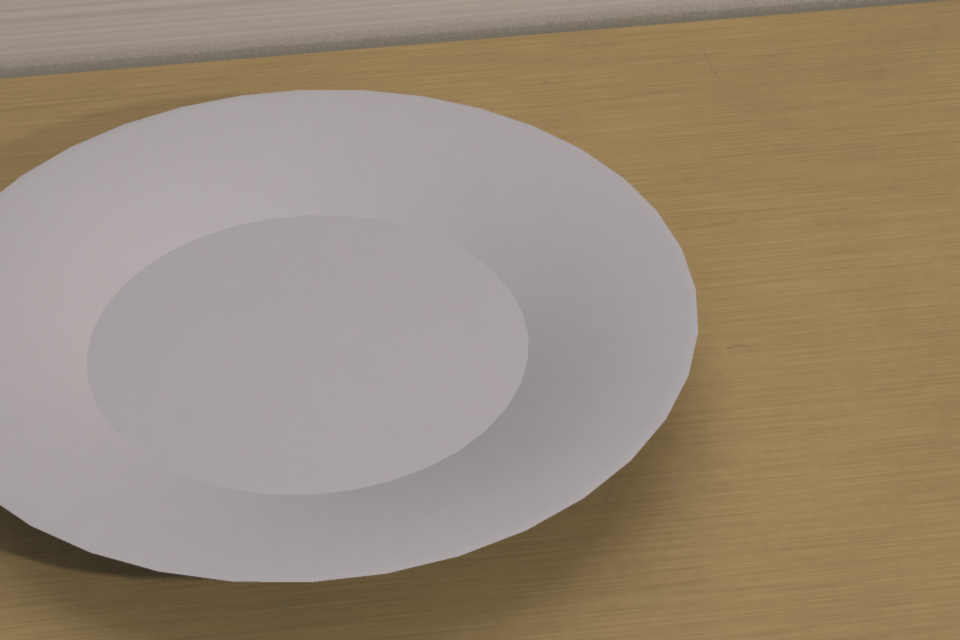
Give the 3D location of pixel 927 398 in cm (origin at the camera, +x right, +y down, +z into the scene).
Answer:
(11.1, 2.0, 66.0)

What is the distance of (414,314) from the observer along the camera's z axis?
683mm

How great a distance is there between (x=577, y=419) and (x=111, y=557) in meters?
0.118

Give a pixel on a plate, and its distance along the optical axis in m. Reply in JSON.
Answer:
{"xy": [326, 335], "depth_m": 0.676}

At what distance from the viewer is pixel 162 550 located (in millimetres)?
599

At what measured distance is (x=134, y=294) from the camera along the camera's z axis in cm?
69.1

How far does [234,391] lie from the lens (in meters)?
0.660

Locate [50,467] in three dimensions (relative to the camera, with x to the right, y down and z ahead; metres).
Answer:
(-0.101, 0.035, 0.626)

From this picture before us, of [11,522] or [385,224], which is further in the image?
[385,224]

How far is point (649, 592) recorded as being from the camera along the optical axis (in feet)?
1.996

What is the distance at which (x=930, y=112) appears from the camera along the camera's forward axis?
0.758 m

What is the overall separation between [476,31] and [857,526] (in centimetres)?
37.5

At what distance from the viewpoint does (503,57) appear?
30.85 inches

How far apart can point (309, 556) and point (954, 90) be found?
27.1 cm

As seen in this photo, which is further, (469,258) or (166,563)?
(469,258)

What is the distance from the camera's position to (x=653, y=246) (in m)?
0.685

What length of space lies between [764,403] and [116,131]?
0.197 meters
